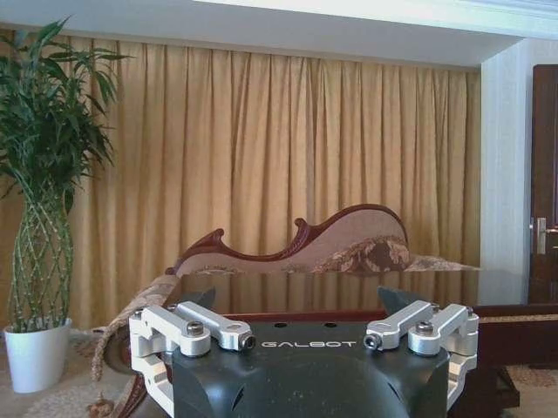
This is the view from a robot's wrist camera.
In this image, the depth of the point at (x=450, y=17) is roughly 2.3 metres.
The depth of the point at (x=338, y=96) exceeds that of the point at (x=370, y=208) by 0.5 metres.
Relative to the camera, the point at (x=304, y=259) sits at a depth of 2.3 metres.
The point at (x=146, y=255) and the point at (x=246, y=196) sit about 0.9 metres from each other.
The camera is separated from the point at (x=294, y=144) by 2.9 metres.
